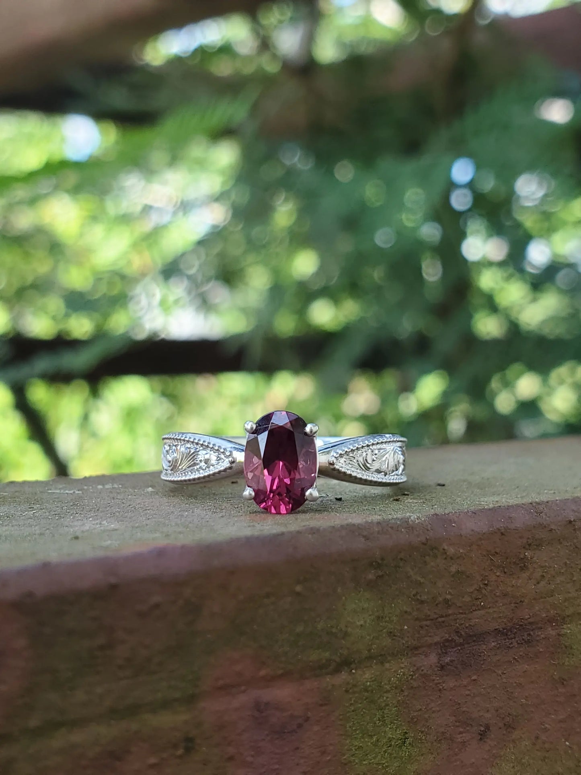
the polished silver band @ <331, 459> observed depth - 6.9 cm
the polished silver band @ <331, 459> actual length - 2.0 cm
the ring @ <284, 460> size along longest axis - 2.0 cm
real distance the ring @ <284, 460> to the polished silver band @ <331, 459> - 0.4 cm
